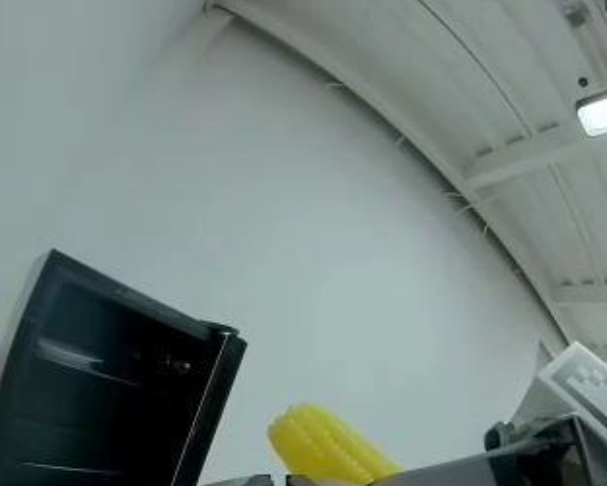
<question>distance camera point (339,148)
[A] 6 feet
[B] 3 feet</question>
<answer>[A]</answer>
<question>So how far is point (440,78) from the corn at (323,448)?
[A] 3 feet
[B] 15 feet
[C] 7 feet</question>
<answer>[C]</answer>
<question>Estimate depth: point (440,78).
[A] 6 feet
[B] 9 feet
[C] 4 feet</question>
<answer>[A]</answer>
<question>From where the camera stands, is point (417,137) or the corn at (323,448) closer?
[A] point (417,137)
[B] the corn at (323,448)</question>
<answer>[B]</answer>
<question>Where along the depth axis is point (273,224), counting from the camera? Round it.</question>
<answer>5 feet</answer>
<question>From point (392,300), how far is point (47,242)?
[A] 6 feet
[B] 10 feet
[C] 3 feet
[D] 2 feet</question>
<answer>[A]</answer>
